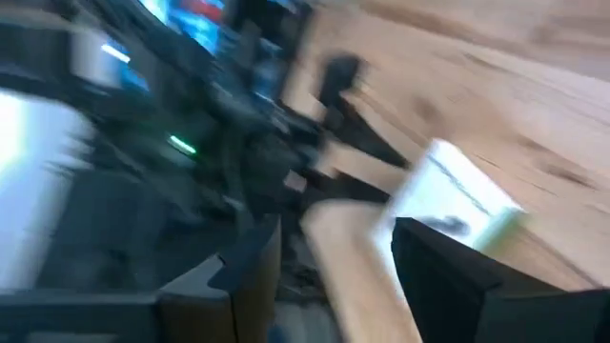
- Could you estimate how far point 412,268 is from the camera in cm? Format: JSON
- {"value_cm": 9}
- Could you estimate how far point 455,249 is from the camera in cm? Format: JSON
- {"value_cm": 8}
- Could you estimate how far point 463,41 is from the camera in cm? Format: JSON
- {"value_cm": 28}
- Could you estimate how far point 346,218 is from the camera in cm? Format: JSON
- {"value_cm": 43}
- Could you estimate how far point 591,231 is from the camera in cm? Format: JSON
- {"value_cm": 17}
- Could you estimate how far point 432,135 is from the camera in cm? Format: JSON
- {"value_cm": 30}
